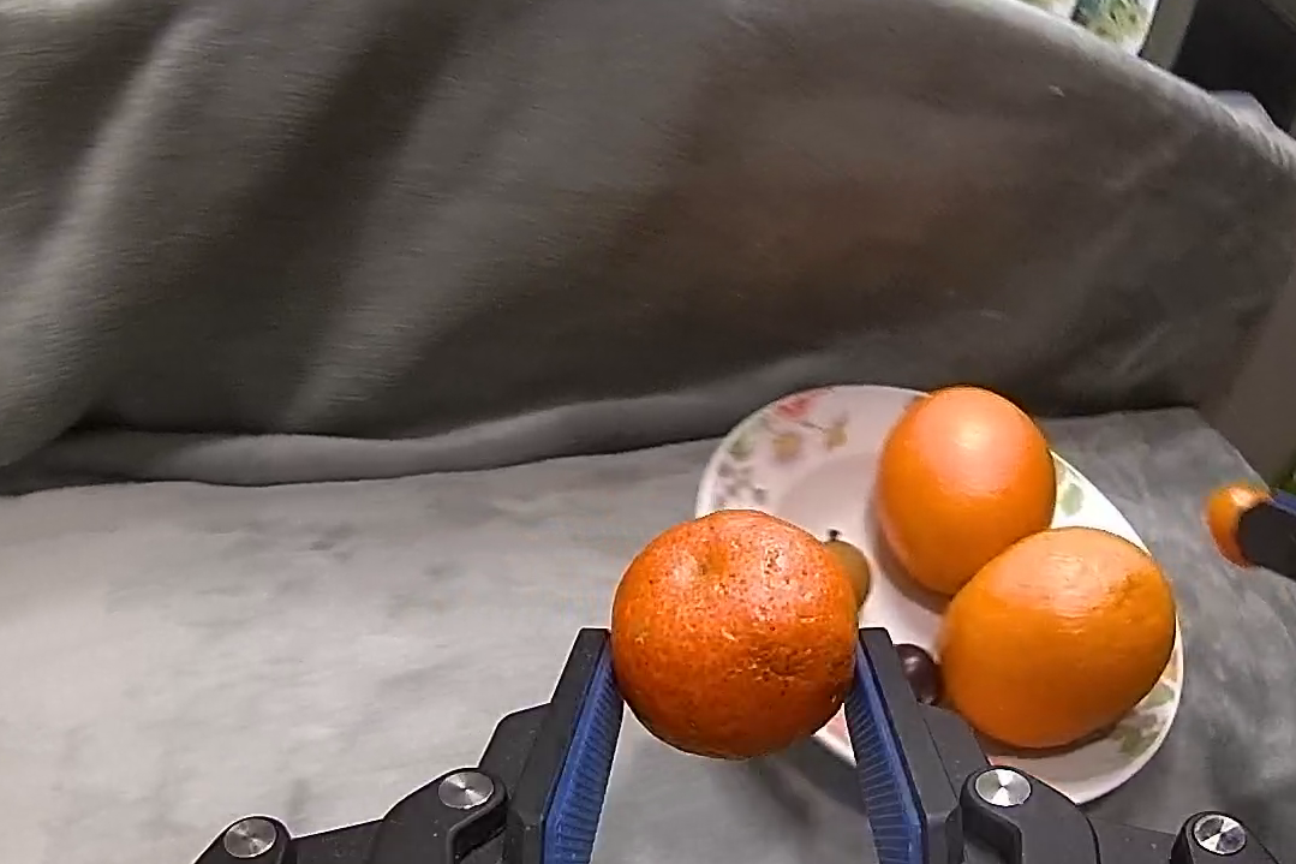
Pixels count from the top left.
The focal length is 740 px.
[request] Need to know the nearer one: the grey blanket @ (384,150) or the tangerine @ (732,627).
[reply] the tangerine
[request] Is the breadth of the tangerine @ (732,627) smaller than 9 cm? Return a boolean.
[reply] true
[request] Give the depth of the floral plate @ (798,459) relative to the camera.
[reply] about 26.7 cm
